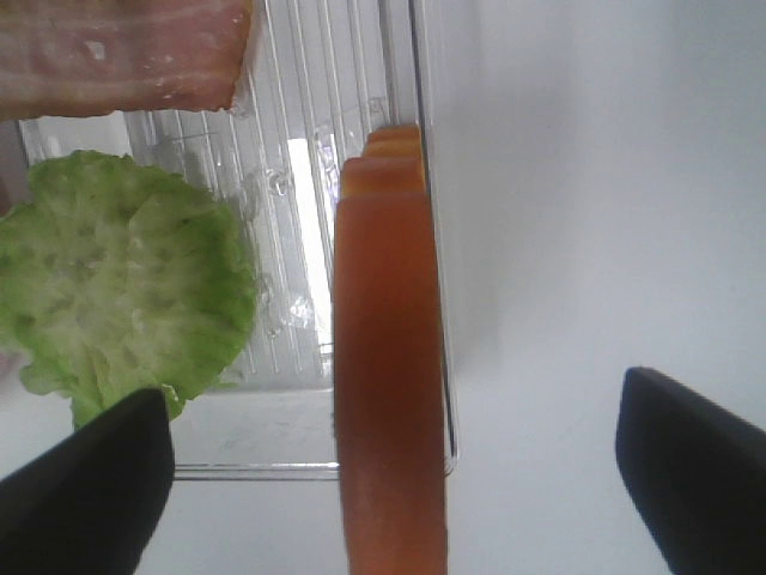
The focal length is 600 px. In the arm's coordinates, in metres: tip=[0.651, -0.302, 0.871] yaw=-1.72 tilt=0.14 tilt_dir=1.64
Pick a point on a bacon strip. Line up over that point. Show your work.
Bacon strip: at (76, 56)
Where the gripper would land: (384, 422)
Gap right in the picture ≈ -0.124 m
Gap up in the picture ≈ 0.059 m
Picture right, in the arm's axes = (cos(yaw), sin(yaw)) = (cos(-1.72), sin(-1.72)) = (-0.149, -0.989)
Picture up, in the arm's axes = (-sin(yaw), cos(yaw)) = (0.989, -0.149)
Move = gap right · picture right + gap up · picture up = -0.124 · (-0.149, -0.989) + 0.059 · (0.989, -0.149) = (0.077, 0.114) m
Target = tip + move = (0.651, -0.302) + (0.077, 0.114) = (0.728, -0.188) m
Distance to move = √(0.077² + 0.114²) = 0.138 m
Lined up to begin with (within 0.02 m)? 0.138 ≥ 0.02, so no
